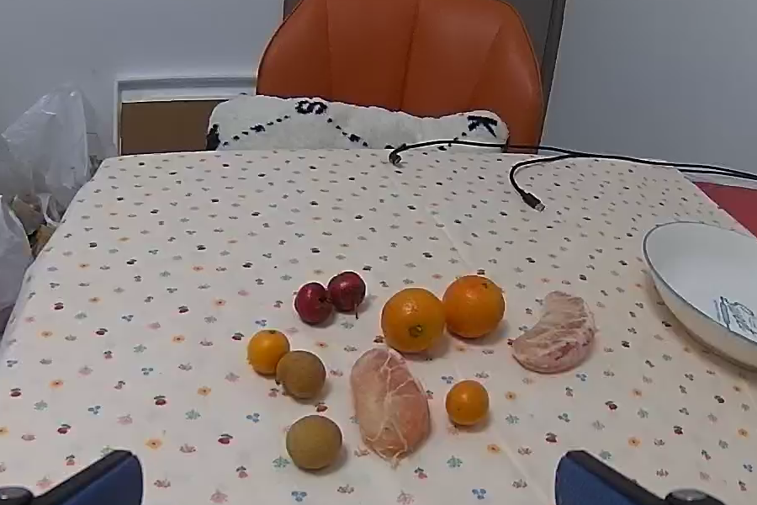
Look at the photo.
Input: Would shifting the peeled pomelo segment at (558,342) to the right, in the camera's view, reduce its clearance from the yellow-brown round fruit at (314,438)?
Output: no
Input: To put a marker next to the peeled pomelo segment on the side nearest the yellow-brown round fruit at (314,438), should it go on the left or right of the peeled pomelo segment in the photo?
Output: left
